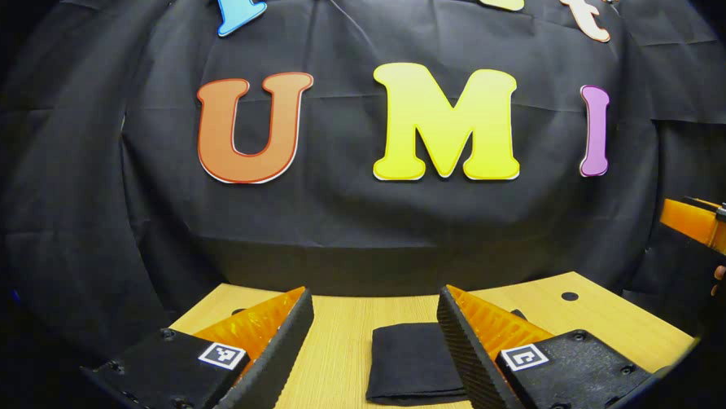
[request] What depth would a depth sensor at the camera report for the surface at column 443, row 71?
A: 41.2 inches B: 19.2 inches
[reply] B
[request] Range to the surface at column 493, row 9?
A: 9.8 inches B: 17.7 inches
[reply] B
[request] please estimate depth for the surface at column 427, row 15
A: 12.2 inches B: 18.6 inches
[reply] B
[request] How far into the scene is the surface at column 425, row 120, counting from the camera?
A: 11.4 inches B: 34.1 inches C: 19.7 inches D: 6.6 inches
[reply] C
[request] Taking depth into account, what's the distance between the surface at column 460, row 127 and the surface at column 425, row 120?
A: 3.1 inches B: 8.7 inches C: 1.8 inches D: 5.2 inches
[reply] A
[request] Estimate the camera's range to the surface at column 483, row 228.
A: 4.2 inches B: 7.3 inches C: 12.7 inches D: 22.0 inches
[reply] D
